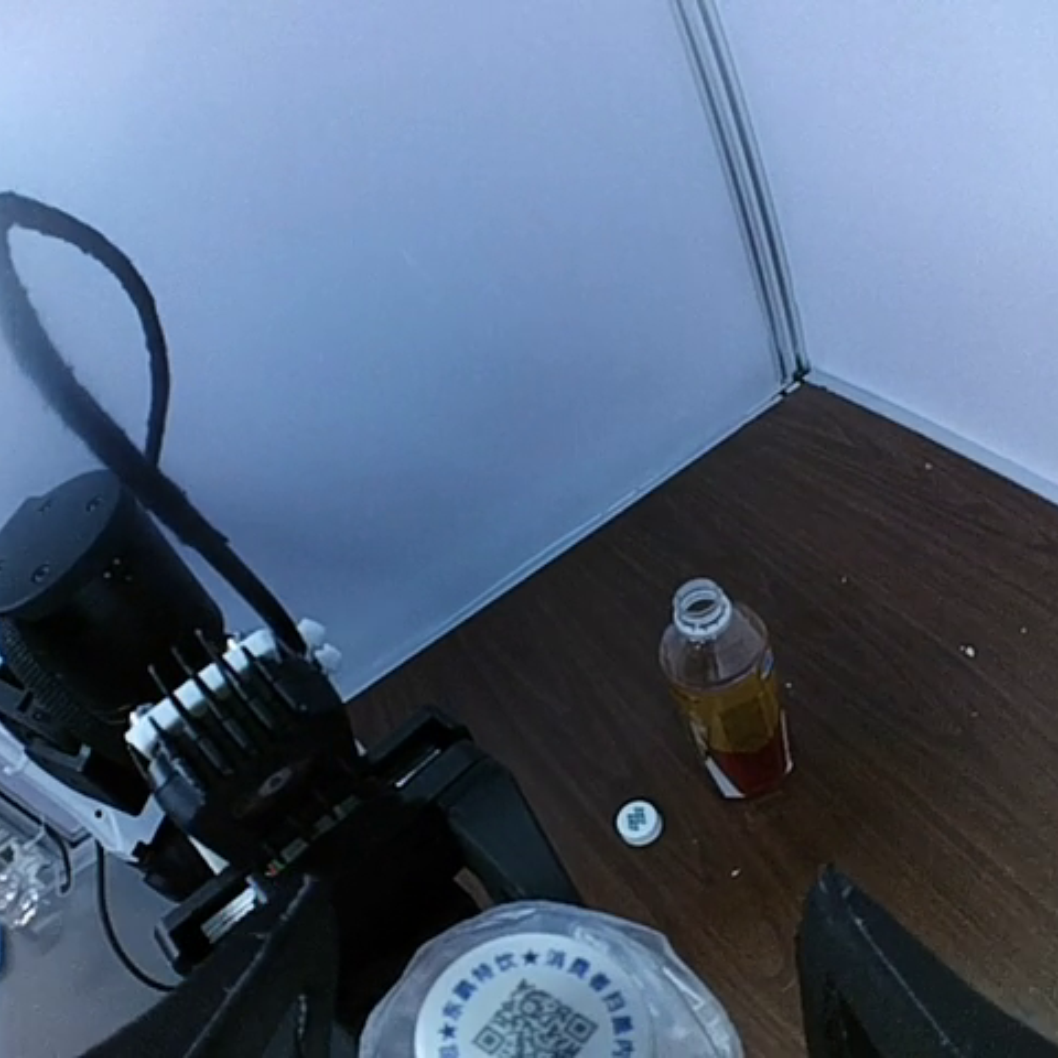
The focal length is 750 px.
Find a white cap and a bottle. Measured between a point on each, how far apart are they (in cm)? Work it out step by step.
White cap: at (640, 821), depth ≈ 49.3 cm
Bottle: at (717, 660), depth ≈ 39.9 cm
Gap in the image plane ≈ 13.6 cm
Depth gap = 49.3 − 39.9 = 9.4 cm
Distance = √(gap in the image plane² + depth gap²) = √(13.6² + 9.4²) = 16.5 cm
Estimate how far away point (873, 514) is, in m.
0.626
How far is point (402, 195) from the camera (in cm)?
56.5
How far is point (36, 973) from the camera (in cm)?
54.3
